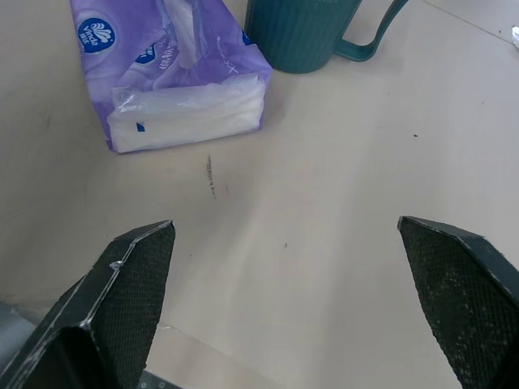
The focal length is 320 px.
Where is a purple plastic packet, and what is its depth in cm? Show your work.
Pixel: (143, 48)
Edge pixels: (85, 79), (258, 48)
Span in pixels = √((258 - 85)² + (79 - 48)²) = 176 px
True span ≈ 9.9 cm
Distance from the camera = focal length · true span / span in pixels = 320 · 9.9 / 176 = 18.0 cm
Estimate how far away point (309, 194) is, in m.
0.20
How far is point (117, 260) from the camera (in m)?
0.07
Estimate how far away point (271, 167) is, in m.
0.21
